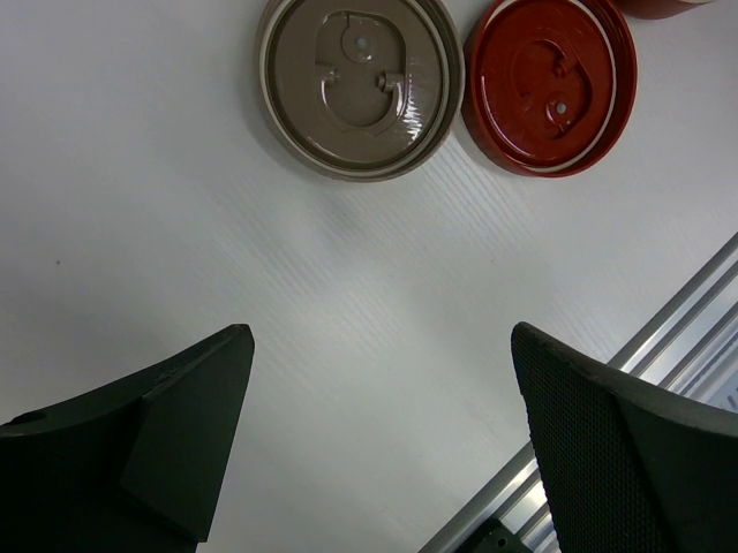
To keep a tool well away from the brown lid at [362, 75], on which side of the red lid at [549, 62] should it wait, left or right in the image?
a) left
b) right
b) right
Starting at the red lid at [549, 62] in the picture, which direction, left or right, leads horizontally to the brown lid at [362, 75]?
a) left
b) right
a) left
